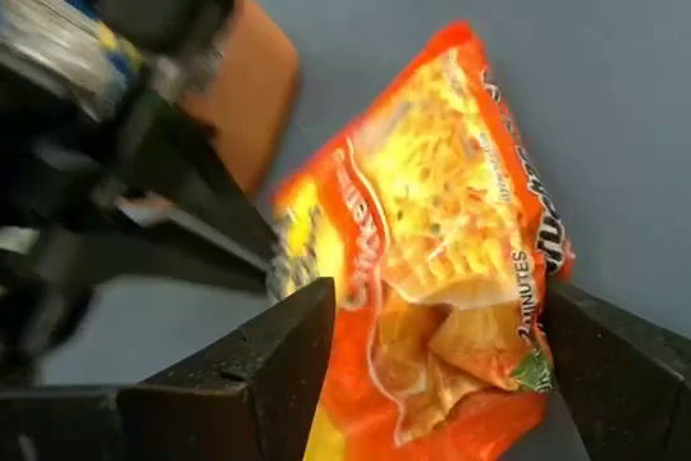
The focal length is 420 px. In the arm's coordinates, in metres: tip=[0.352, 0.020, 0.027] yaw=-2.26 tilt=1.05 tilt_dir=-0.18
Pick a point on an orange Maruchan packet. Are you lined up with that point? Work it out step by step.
Orange Maruchan packet: pixel (417, 218)
Going straight down, the gripper lands at: (445, 299)
Gap right in the picture ≈ -0.006 m
Gap up in the picture ≈ 0.024 m
Picture right, in the arm's axes = (cos(yaw), sin(yaw)) = (cos(-2.26), sin(-2.26)) = (-0.636, -0.772)
Picture up, in the arm's axes = (-sin(yaw), cos(yaw)) = (0.772, -0.636)
Move = gap right × picture right + gap up × picture up = -0.006 × (-0.636, -0.772) + 0.024 × (0.772, -0.636) = (0.022, -0.011) m
New position = tip + move = (0.352, 0.020) + (0.022, -0.011) = (0.374, 0.009) m
Distance to move = √(0.022² + (-0.011)²) = 0.025 m
Lined up (within 0.02 m)? 0.025 ≥ 0.02, so no
